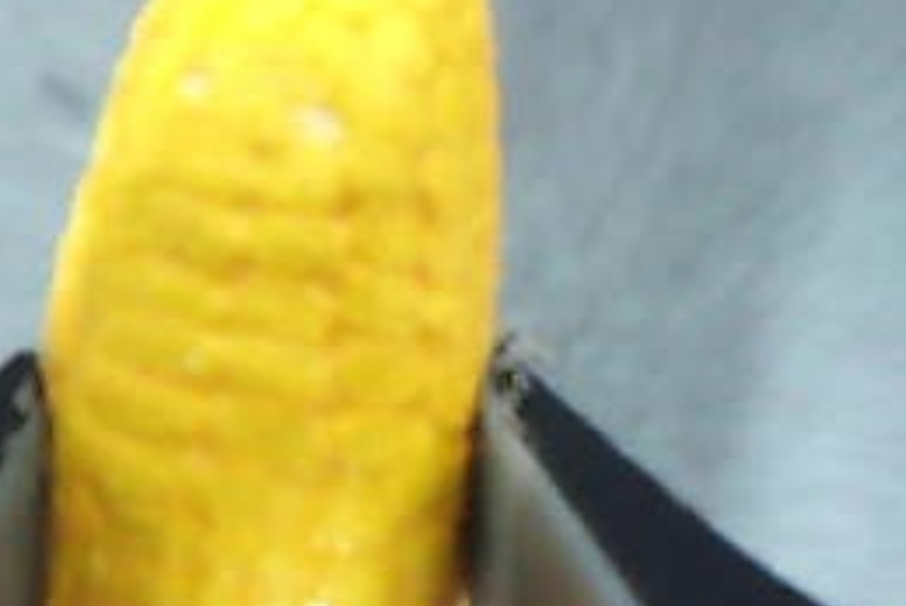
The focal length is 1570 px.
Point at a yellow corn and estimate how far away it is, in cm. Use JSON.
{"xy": [274, 267], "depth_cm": 11.0}
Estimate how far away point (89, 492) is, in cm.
11.5
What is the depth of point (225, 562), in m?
0.110
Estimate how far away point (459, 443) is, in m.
0.118
